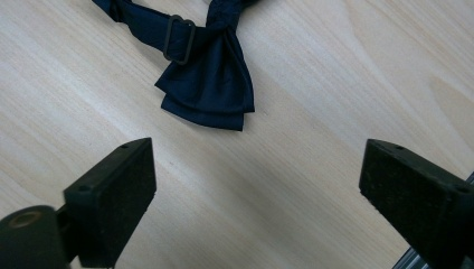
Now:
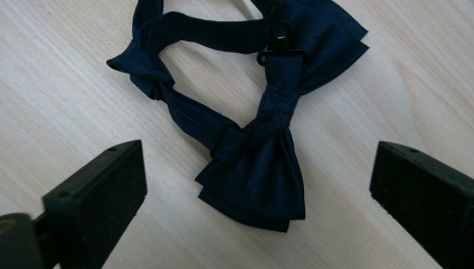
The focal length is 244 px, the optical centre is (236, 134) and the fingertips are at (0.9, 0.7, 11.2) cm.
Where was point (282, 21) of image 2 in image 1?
out of view
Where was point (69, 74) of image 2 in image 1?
[39, 5]
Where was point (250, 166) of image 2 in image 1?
[203, 70]
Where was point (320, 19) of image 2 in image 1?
out of view
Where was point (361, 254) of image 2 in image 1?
[317, 155]
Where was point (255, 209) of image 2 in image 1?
[210, 108]
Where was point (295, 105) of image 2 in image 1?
[239, 14]
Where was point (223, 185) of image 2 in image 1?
[180, 89]
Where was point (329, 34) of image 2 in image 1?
out of view
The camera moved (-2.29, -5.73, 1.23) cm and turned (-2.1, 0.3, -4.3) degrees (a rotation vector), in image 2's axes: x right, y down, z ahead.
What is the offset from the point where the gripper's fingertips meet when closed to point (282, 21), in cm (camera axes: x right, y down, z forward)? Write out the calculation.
Match in image 1: out of view, so can't triangulate
Depth by eye ~ 11.0 cm
Right of the camera = (x - centre x) * depth / focal length = (282 - 236) * 11.0 / 244 = 2.1 cm
Down from the camera = (y - centre y) * depth / focal length = (21 - 134) * 11.0 / 244 = -5.1 cm
From the fingertips = (right, down, depth) - fingertips = (2.1, -5.1, 11.0) - (0.9, 0.7, 11.2) = (1.2, -5.8, -0.2) cm
Would the fingertips close on that exact spot? no
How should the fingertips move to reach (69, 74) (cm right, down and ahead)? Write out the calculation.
Match in image 1: (39, 5)
Lens distortion: small
With the camera's turn undone = (39, 5) rotated by (2.1, -0.3, 4.3) degrees = (43, -22)
Parallax in y = -22 - 74 = -96 px
Pixels from centre = -22 - 134 = -156 px
Depth = (focal length * move down - pixels from centre * move ahead) / parallax = (244 * (-5.73) - (-156) * 1.23) / (-96) = (-1398.12 - (-191.88)) / (-96) = -1206.24 / (-96) = 12.6 cm
Right of the camera = (x - centre x) * depth / focal length = (69 - 236) * 12.6 / 244 = -8.6 cm
Down from the camera = (y - centre y) * depth / focal length = (74 - 134) * 12.6 / 244 = -3.1 cm
From the fingertips = (right, down, depth) - fingertips = (-8.6, -3.1, 12.6) - (0.9, 0.7, 11.2) = (-9.5, -3.8, 1.4) cm
Would the fingertips close on that exact spot? no
